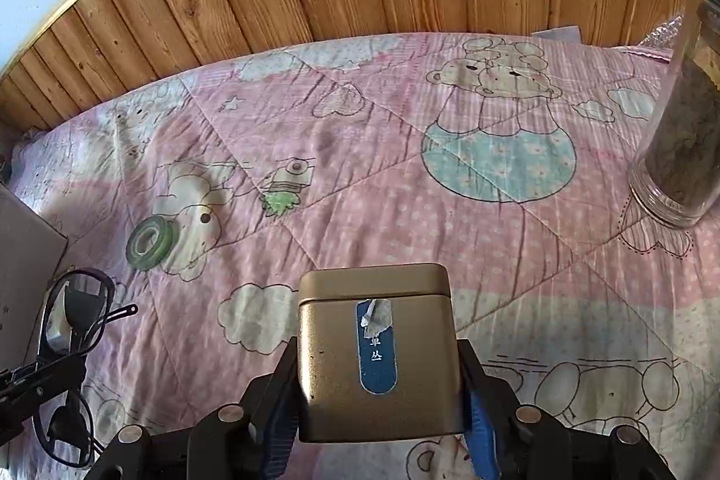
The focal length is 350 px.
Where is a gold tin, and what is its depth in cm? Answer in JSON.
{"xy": [374, 380], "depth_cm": 9.0}
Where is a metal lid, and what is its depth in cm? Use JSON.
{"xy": [377, 282], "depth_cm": 10.2}
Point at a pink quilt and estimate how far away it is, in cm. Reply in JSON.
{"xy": [476, 155], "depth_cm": 23.0}
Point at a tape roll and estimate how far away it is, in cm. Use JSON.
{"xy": [151, 240], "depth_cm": 24.9}
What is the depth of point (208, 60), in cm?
39.6
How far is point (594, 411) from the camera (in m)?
0.139
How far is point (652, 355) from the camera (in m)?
0.143
